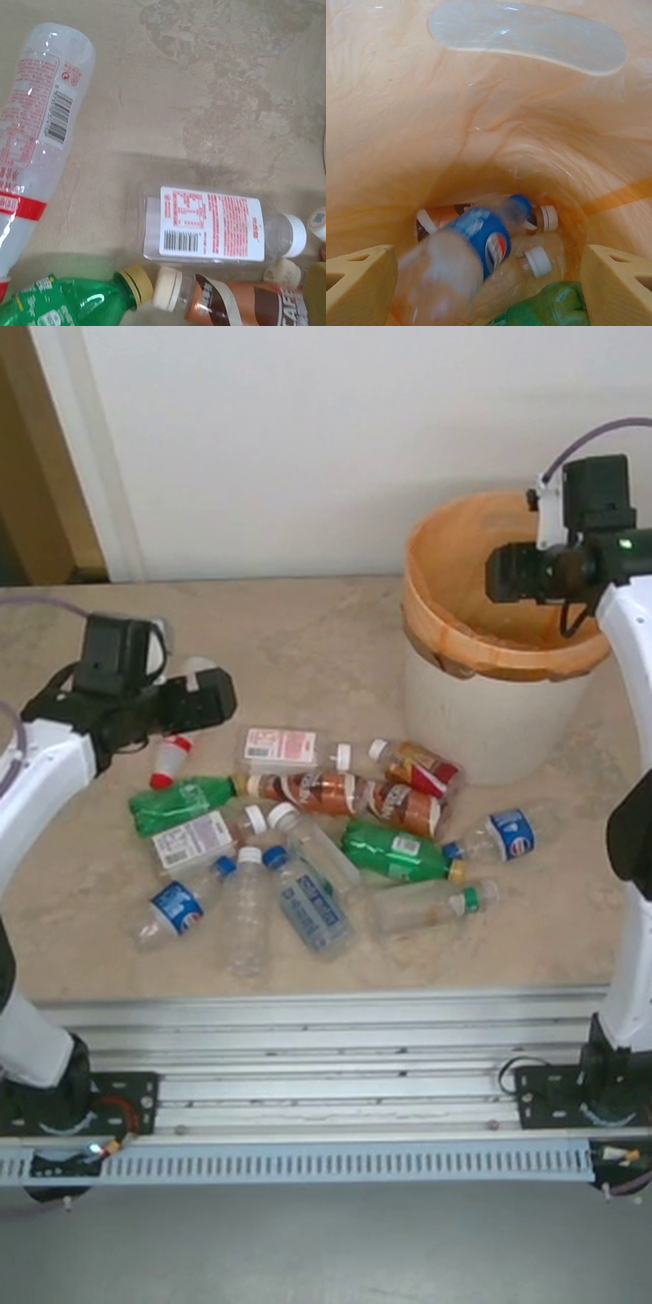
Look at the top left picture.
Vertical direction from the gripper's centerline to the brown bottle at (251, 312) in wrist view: down
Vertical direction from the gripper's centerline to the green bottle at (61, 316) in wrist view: down
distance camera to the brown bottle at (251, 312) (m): 0.229
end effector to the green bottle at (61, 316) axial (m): 0.073
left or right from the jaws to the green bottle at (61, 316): left
